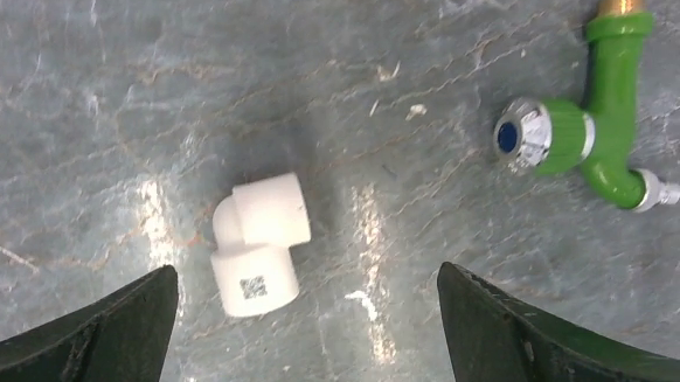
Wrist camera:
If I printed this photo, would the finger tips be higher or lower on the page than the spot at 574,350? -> higher
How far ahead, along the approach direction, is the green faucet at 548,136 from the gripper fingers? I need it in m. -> 0.080 meters
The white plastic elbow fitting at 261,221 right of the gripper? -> no
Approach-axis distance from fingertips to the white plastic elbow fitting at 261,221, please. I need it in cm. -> 5.0 centimeters
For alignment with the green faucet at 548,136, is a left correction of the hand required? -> no
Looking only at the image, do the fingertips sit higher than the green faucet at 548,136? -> no
